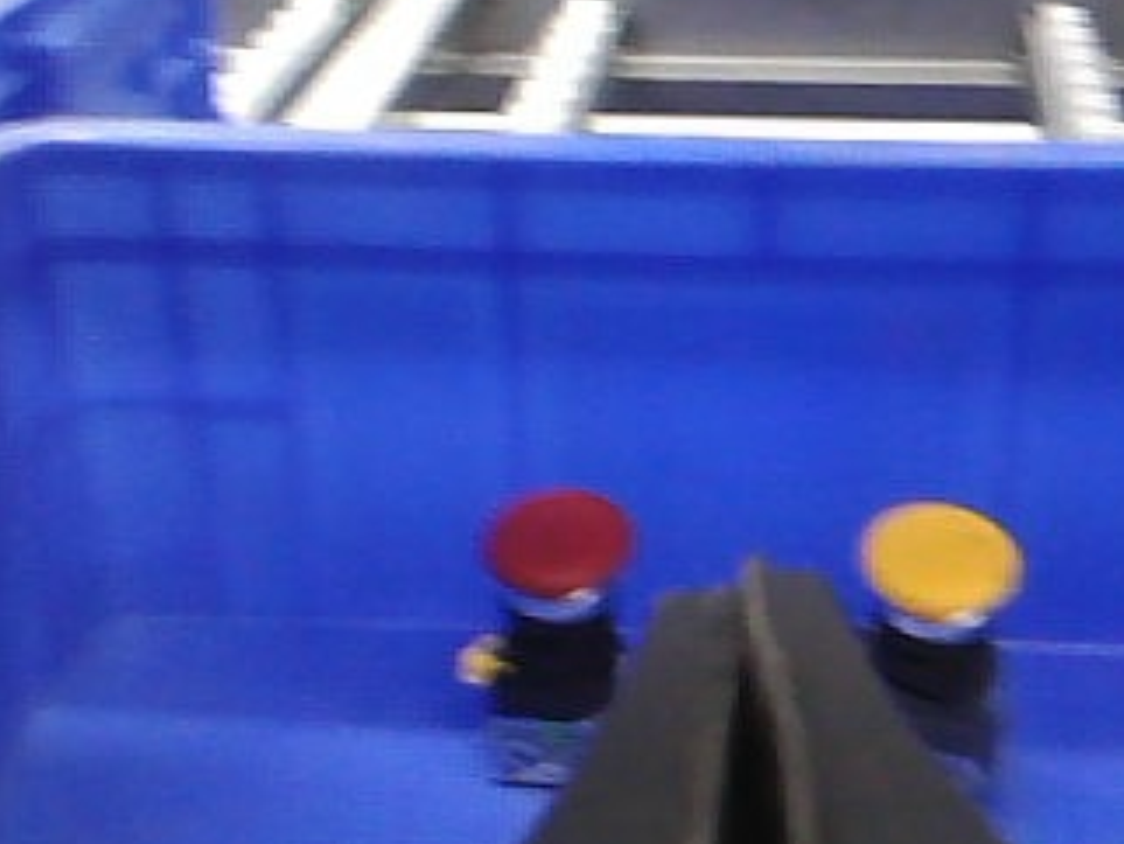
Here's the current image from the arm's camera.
Operator: Any idea how wide the yellow button @ (943, 562) is, in mm? Roughly is fine. Answer in a sentence.
Robot: I'd put it at 38 mm.
